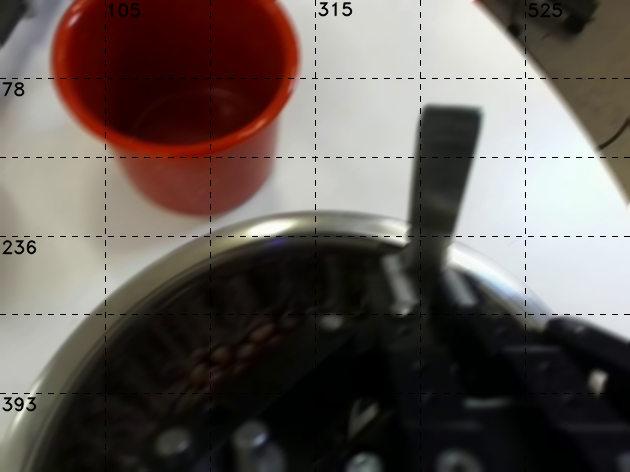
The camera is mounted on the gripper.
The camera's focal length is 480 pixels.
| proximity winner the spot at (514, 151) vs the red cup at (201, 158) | The red cup at (201, 158) |
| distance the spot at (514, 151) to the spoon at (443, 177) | 174 mm |
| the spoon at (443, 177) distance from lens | 132 mm |
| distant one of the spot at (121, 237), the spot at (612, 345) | The spot at (121, 237) |
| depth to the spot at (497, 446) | 77 mm |
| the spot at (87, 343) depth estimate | 155 mm |
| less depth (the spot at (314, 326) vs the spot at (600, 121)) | The spot at (314, 326) |
